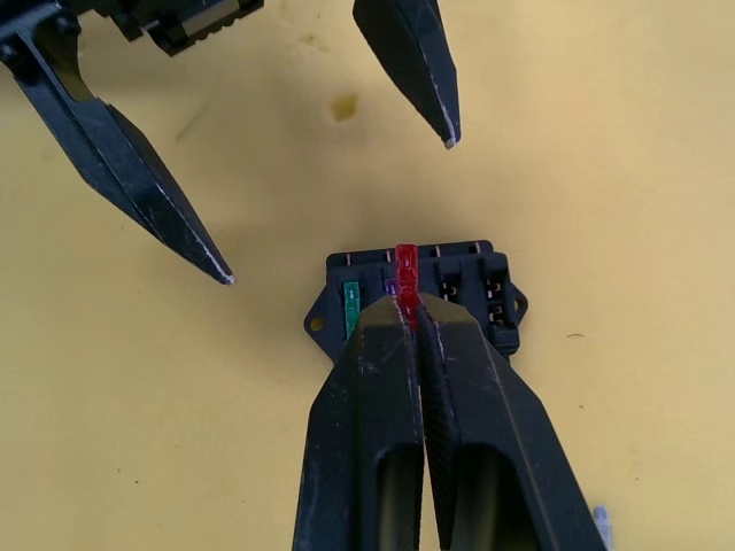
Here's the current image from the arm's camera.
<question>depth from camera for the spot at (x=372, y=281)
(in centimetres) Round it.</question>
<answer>16</answer>
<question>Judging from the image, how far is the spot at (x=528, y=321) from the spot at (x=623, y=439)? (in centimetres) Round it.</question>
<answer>5</answer>
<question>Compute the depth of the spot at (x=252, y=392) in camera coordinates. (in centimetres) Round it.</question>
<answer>16</answer>
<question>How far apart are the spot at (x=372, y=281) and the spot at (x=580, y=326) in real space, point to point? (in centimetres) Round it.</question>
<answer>8</answer>
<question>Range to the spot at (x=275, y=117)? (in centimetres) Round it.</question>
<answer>19</answer>
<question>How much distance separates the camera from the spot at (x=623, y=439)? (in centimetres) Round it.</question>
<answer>17</answer>
